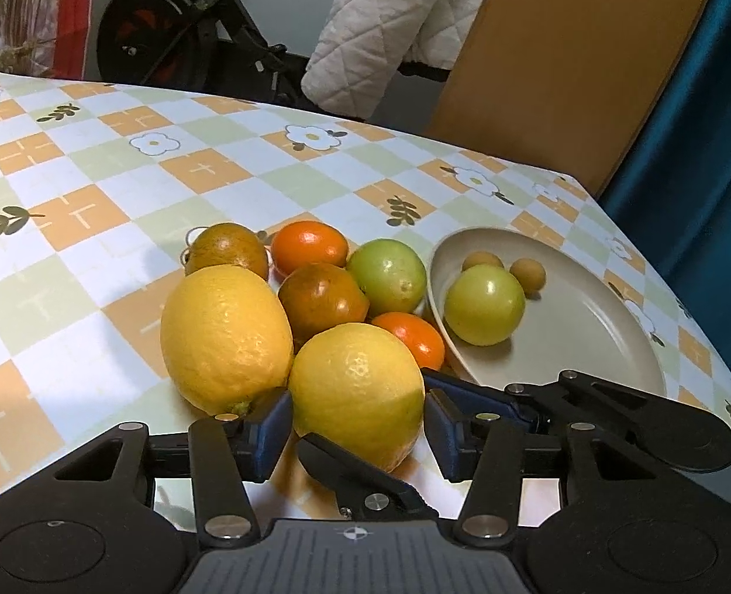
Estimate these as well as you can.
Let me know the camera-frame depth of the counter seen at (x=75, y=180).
The counter seen at (x=75, y=180) sits about 0.252 metres away.
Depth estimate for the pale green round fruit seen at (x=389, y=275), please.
The camera is 0.224 metres from the pale green round fruit seen at (x=389, y=275).
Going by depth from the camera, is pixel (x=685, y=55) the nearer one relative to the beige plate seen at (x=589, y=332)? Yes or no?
no
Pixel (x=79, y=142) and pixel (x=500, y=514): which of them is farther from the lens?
Pixel (x=79, y=142) is further away.
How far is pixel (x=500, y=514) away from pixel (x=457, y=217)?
Roughly 0.337 metres.
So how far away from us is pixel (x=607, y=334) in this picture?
0.307 metres from the camera.
